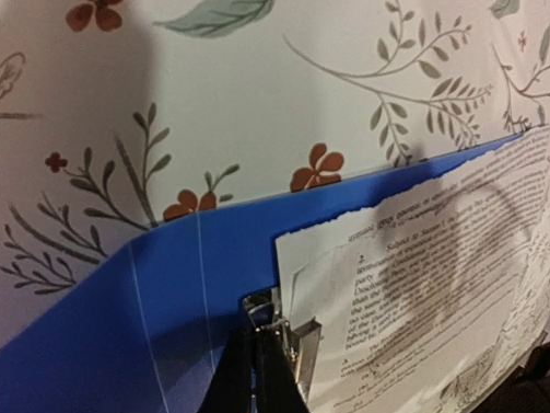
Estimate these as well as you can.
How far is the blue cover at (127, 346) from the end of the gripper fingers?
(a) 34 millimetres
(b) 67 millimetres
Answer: (a) 34 millimetres
